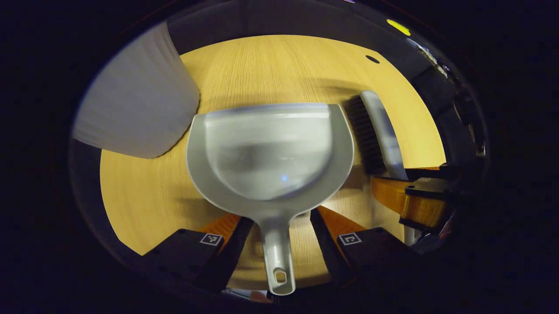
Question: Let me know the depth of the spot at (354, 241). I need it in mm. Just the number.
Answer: 63

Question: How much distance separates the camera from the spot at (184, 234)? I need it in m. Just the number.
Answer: 0.067

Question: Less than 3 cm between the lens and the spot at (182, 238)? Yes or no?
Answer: No

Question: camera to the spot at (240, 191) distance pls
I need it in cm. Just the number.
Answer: 14.7

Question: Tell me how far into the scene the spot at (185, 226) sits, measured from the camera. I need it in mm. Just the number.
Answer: 140

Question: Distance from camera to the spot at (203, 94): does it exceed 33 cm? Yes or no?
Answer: No

